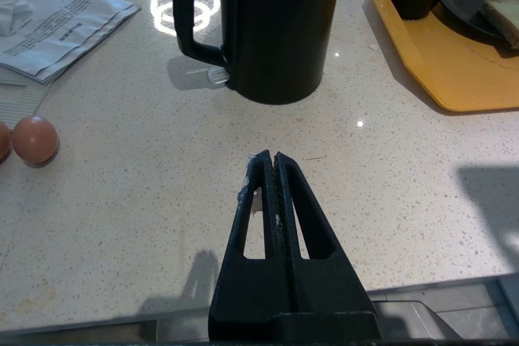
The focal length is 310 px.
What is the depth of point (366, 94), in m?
0.410
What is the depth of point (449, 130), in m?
0.379
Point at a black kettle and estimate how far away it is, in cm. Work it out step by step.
Location: (272, 48)
Edges: (181, 52), (326, 52)
Span in pixels = 326 − 181 = 145 px
True span ≈ 16.8 cm
Depth = focal length × true span / span in pixels = 310 × 16.8 / 145 = 35.9 cm
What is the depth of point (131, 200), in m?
0.340
